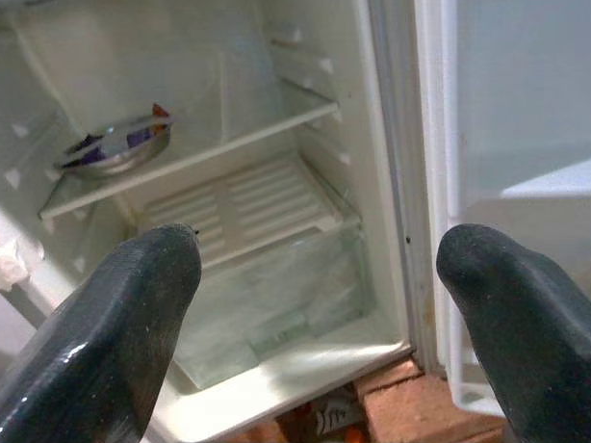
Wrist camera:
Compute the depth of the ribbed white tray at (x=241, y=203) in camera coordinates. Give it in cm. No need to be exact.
It's about 61 cm away.
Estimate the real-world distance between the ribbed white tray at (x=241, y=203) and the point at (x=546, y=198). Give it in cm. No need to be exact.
~42 cm
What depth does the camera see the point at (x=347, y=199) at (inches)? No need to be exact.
About 22 in from the camera.
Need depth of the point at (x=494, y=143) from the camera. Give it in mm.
Maybe 315 mm.
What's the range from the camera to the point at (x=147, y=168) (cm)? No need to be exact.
44 cm.
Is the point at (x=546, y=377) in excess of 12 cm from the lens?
No.
